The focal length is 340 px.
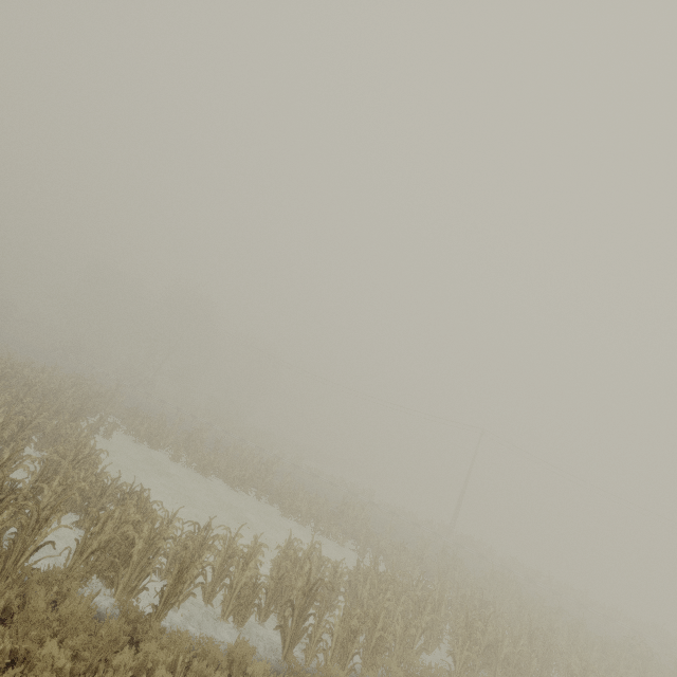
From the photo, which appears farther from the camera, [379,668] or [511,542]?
[511,542]

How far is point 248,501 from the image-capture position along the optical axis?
20.6 m

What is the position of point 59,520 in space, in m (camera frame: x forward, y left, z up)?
(8.12, 6.69, -4.38)

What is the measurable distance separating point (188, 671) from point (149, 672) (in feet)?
2.15

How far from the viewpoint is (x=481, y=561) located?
31.5 m

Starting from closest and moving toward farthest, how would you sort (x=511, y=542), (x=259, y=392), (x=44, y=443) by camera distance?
(x=44, y=443), (x=259, y=392), (x=511, y=542)

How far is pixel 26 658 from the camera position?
5.04 m

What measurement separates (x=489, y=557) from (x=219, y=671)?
33140mm

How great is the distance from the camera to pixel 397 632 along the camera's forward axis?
9.55 metres

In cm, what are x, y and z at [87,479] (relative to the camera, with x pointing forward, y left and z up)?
(977, 725, -407)

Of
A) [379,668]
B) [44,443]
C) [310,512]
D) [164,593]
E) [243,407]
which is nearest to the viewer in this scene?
[164,593]

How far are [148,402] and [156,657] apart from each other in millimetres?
34133

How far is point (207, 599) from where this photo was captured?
28.5 feet

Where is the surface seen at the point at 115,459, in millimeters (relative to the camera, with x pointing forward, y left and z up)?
(17594, 11573, -6295)

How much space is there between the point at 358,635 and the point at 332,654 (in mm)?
710

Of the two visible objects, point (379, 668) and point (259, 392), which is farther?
point (259, 392)

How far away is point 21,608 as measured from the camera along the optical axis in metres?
5.46

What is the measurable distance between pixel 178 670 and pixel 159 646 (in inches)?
20.4

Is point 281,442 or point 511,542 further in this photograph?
point 511,542
